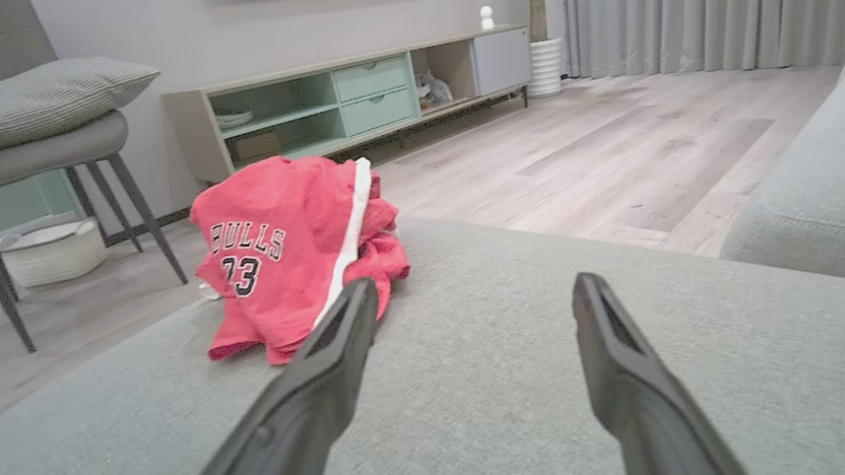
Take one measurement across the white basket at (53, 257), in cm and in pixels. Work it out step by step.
True span: about 19.8 cm
Edge pixels: (47, 227), (59, 282)
Span in pixels = sqrt((59 - 47)^2 + (282 - 227)^2) = 56 px
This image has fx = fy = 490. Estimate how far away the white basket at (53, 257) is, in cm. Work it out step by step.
Depth = focal length * true span / span in pixels = 490 * 19.8 / 56 = 173.2 cm
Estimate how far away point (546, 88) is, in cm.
330.1
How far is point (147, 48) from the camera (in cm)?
181.9
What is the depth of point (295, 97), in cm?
226.7
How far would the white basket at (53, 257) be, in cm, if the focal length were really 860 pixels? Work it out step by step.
Depth = focal length * true span / span in pixels = 860 * 19.8 / 56 = 304.1 cm
